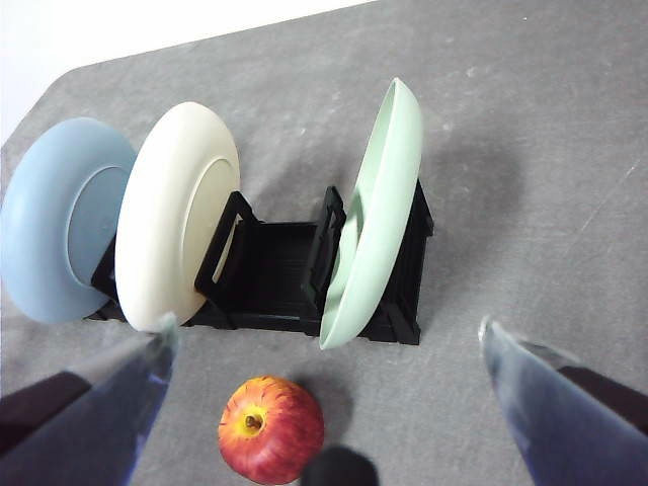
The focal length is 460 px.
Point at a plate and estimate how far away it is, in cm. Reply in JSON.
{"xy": [386, 184], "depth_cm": 24.8}
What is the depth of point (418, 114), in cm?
28.6
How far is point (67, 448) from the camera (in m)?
0.08
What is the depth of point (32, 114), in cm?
93.4
